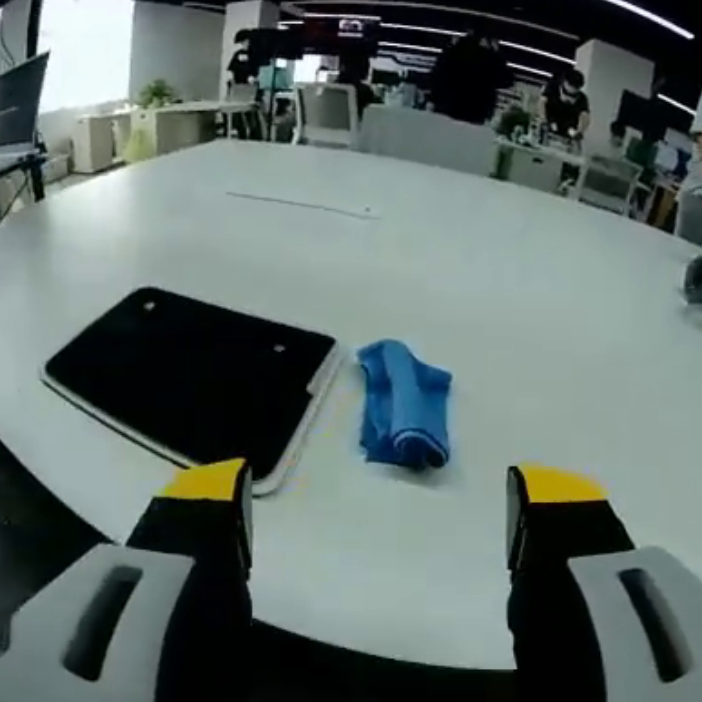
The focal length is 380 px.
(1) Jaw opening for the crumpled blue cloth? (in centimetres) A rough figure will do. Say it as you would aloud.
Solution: Six centimetres
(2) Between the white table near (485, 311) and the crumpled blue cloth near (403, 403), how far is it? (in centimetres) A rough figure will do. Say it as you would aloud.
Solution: Twenty-one centimetres
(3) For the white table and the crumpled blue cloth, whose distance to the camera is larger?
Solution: The white table
